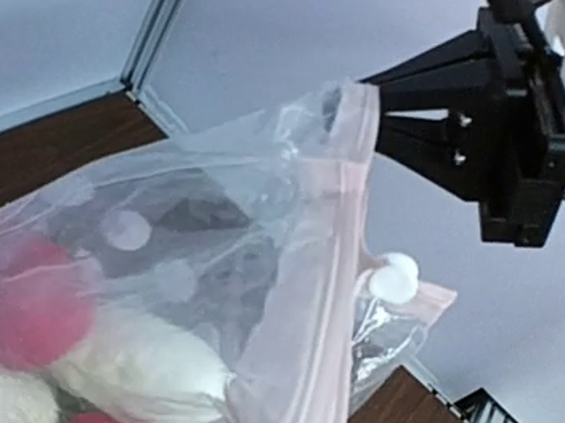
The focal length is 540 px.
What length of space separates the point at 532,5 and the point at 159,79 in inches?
27.42

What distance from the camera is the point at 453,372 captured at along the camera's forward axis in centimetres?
73.6

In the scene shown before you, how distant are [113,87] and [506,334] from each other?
25.98 inches

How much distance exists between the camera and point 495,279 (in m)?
0.645

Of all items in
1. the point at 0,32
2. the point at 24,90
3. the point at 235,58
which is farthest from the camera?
the point at 235,58

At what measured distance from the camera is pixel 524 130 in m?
0.200

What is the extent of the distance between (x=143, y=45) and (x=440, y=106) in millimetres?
643

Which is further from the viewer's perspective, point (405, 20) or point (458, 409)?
point (458, 409)

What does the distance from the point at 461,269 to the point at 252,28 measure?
414mm

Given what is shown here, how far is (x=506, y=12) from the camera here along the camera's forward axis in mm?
169

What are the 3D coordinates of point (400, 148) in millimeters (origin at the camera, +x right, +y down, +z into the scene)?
(54, -28, 240)

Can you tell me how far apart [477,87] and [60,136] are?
0.580 m

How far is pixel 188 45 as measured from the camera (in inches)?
29.07

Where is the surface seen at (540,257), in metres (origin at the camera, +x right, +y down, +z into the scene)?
(0.311, 0.059, 0.603)

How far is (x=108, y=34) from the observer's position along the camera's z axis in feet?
2.263

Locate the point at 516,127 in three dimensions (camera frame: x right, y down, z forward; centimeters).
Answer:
(9.4, -3.3, 20.2)

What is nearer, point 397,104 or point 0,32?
point 397,104

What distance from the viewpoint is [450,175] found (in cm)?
23.4

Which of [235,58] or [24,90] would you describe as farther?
[235,58]

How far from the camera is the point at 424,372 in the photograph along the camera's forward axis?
752mm

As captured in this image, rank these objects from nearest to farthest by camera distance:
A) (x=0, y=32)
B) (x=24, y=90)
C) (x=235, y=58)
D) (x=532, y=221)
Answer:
(x=532, y=221) → (x=0, y=32) → (x=24, y=90) → (x=235, y=58)

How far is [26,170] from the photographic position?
1.939 ft

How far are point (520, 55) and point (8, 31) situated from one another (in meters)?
0.542
